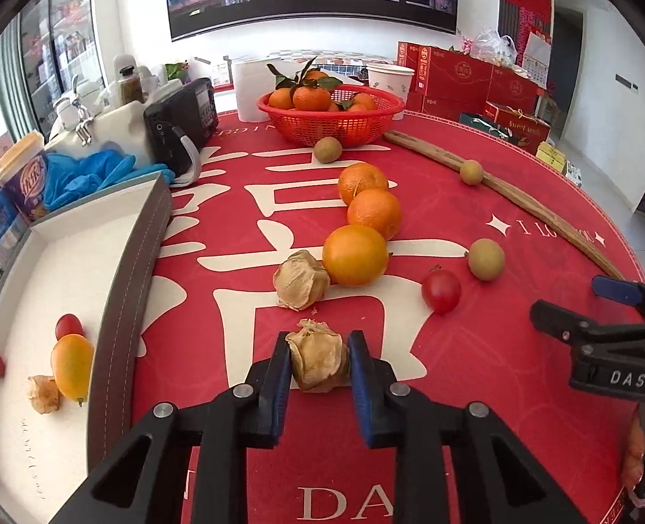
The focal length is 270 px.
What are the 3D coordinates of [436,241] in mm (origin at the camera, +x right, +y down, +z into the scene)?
(81, -15, 178)

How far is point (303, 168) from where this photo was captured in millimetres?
246

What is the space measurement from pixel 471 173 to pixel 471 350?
17.6 cm

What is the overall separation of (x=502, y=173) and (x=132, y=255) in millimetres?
377

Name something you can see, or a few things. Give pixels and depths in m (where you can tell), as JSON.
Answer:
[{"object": "yellow-orange fruit", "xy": [72, 365]}, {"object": "brown kiwi-like fruit", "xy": [486, 258], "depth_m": 0.141}, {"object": "dry husked physalis", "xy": [318, 361], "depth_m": 0.101}, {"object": "radio", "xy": [180, 125]}, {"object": "white tray", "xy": [121, 255], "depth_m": 0.121}, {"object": "cherry tomato", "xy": [440, 284], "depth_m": 0.130}]

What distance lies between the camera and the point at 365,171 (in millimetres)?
178

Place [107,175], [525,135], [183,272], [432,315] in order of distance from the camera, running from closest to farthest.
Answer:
[432,315] → [183,272] → [107,175] → [525,135]

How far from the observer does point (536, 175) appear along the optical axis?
273 millimetres

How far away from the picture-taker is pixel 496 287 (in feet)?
0.49

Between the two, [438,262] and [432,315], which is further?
[438,262]

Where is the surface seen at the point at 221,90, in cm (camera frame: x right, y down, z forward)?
(-59.2, -103.5, 126.8)

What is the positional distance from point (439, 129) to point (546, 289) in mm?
298

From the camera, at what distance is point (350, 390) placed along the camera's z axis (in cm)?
11.3

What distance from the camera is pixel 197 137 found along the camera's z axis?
274 millimetres

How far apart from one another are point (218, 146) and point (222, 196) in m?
0.13

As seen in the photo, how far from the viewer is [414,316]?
139 millimetres

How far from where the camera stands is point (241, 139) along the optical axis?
1.009 feet

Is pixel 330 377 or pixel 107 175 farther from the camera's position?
pixel 107 175
